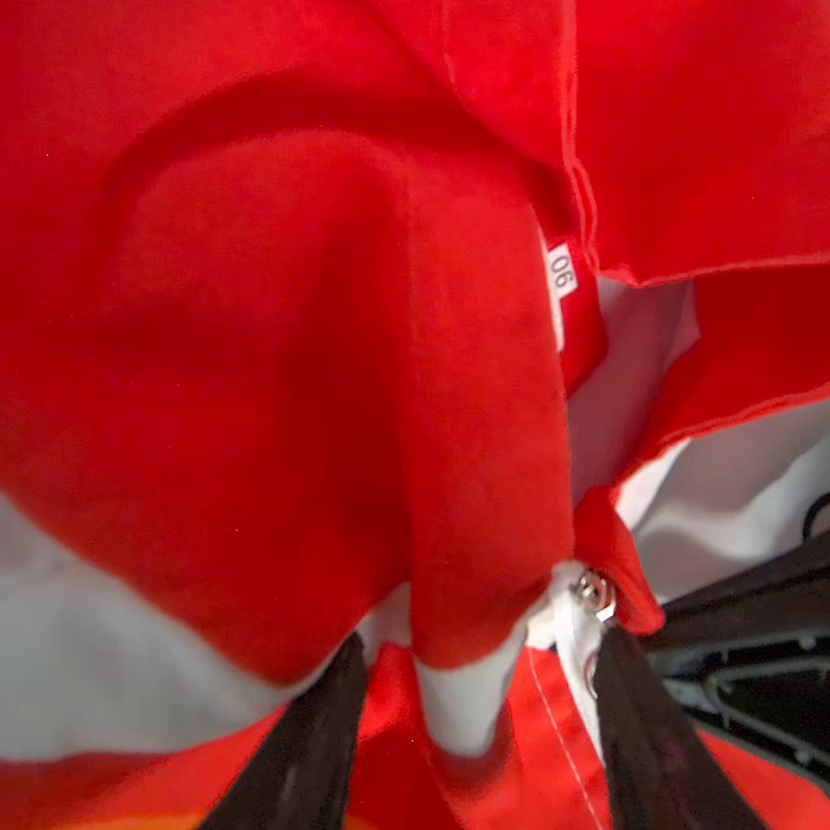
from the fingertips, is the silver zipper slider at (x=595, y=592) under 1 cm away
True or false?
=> False
